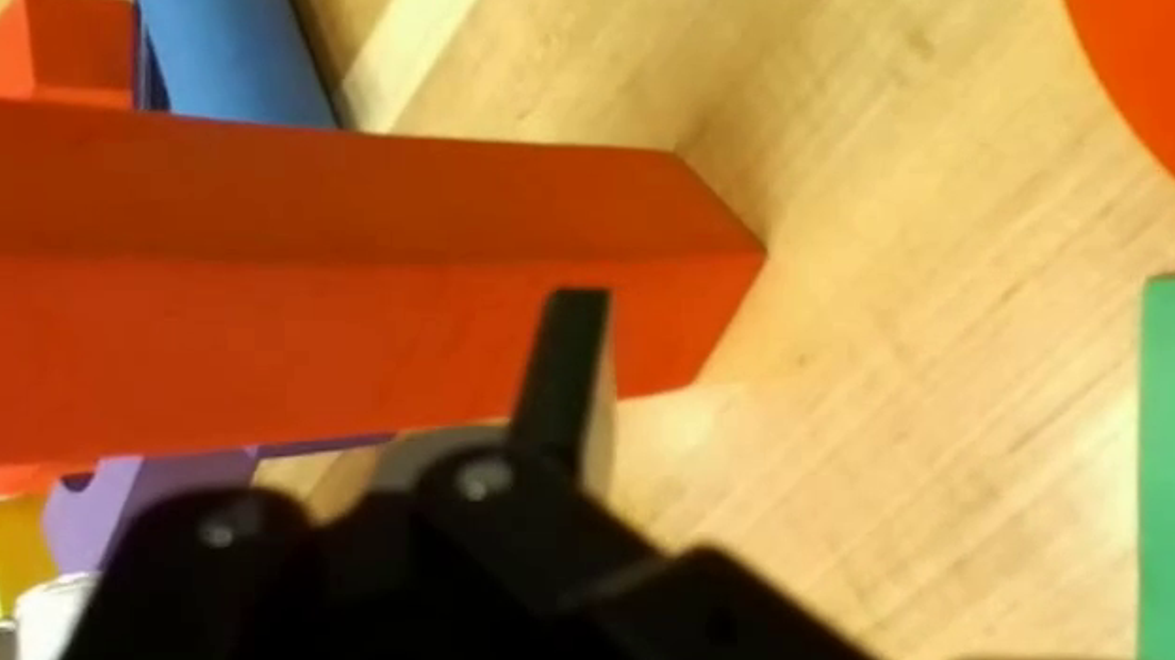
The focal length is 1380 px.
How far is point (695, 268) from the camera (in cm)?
25.2
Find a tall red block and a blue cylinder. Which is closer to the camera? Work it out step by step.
Tall red block: pixel (121, 281), depth ≈ 17.4 cm
Blue cylinder: pixel (238, 74), depth ≈ 35.4 cm
Depths: 17.4 < 35.4
Closer to the camera: tall red block
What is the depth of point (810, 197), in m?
0.265
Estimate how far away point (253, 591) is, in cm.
9.7
